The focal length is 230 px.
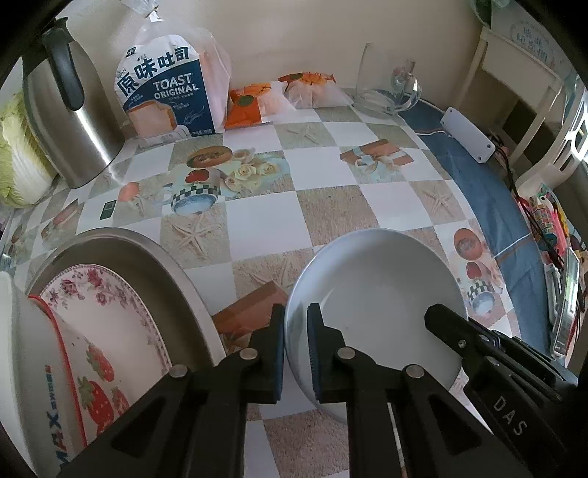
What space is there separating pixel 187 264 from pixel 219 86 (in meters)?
0.21

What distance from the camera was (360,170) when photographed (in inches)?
8.98

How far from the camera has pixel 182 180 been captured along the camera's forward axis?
0.686 ft

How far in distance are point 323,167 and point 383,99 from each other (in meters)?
0.20

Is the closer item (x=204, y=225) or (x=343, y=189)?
(x=204, y=225)

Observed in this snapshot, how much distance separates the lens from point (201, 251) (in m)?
0.18

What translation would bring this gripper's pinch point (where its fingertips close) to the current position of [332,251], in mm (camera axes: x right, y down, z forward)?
(24, -35, 5)

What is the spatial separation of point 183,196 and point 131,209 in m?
0.07

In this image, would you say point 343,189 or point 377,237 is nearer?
point 377,237

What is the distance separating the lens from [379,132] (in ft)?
0.88

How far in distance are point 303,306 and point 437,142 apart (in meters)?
0.34

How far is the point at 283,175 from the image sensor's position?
0.22m

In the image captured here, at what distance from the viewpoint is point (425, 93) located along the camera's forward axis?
14.41 inches

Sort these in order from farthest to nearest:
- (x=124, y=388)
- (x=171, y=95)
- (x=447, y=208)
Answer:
(x=447, y=208) → (x=171, y=95) → (x=124, y=388)

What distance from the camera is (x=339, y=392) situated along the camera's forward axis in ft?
0.21

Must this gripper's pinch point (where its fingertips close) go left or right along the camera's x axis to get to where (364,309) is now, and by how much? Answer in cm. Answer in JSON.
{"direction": "right", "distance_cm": 4.8}

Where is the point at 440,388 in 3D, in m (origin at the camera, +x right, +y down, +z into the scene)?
(0.049, 0.045, 0.053)

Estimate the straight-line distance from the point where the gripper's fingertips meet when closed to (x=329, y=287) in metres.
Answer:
0.03

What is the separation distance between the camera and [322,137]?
0.25 metres

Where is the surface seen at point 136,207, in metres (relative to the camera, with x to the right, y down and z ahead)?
(-0.164, -0.048, 0.193)

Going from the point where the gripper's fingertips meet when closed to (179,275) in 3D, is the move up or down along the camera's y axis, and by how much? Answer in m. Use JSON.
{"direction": "up", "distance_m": 0.022}

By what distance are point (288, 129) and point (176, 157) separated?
14.1 cm

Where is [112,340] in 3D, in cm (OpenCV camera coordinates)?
(-12.9, 6.3, 11.4)

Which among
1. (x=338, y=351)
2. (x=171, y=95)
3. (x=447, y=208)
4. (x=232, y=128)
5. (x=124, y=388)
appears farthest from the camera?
(x=232, y=128)

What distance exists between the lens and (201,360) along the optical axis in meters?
0.09

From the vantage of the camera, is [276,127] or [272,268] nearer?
[272,268]

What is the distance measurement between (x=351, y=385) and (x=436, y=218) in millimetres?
212
